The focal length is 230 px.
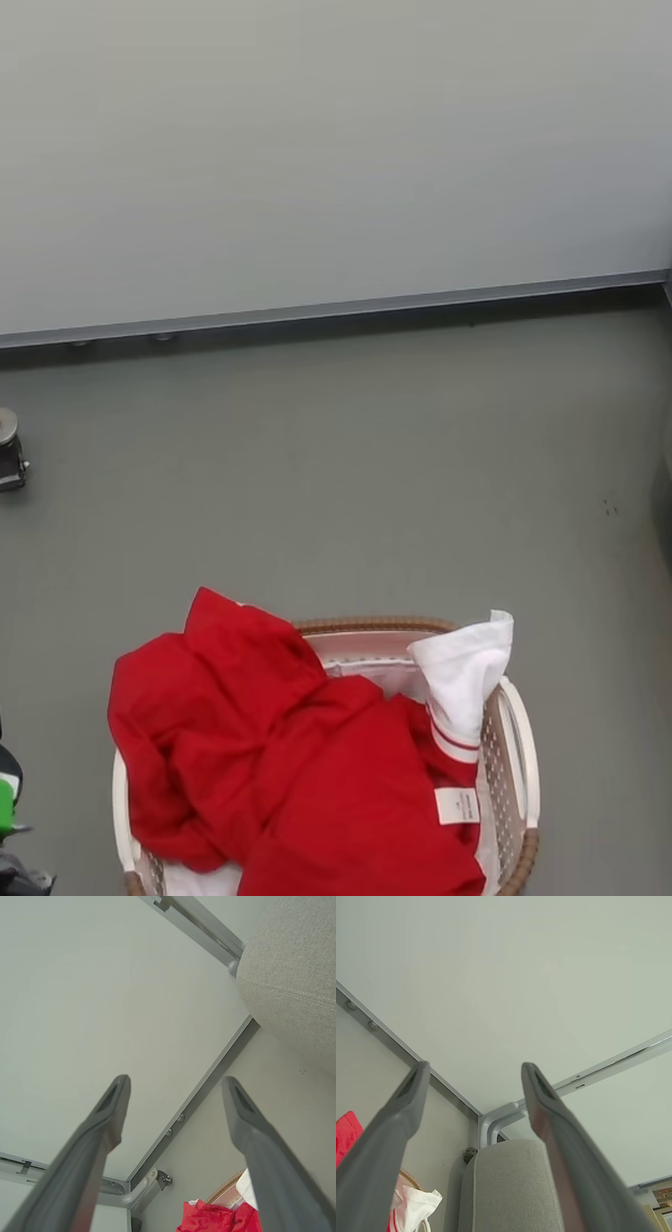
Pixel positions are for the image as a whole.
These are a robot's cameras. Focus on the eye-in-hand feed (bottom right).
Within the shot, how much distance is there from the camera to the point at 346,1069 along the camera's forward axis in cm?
60.1

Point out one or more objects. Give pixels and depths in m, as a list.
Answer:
- seat [510, 1184]: 0.621 m

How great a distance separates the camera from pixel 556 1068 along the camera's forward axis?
89.4 cm

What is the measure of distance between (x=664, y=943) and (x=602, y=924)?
0.574 ft

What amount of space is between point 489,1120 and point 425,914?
30.94 inches

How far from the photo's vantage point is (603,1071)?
0.920 metres

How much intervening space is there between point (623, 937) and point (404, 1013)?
0.659 m

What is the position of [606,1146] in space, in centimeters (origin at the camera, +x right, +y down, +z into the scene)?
(51.2, 42.0, 119.9)

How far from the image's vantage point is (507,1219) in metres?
0.557

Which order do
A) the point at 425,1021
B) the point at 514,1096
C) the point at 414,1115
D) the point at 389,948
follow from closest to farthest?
the point at 414,1115 < the point at 389,948 < the point at 425,1021 < the point at 514,1096

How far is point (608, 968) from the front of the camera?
0.687m

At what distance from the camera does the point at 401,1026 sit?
28.77 inches

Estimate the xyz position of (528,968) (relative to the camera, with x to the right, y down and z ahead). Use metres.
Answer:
(0.067, -0.273, 0.672)

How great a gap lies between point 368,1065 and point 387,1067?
77 mm

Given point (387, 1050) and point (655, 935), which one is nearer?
point (655, 935)

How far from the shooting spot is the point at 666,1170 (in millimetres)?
1391

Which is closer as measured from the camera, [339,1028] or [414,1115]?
[414,1115]

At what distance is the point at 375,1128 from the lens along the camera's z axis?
0.069 meters
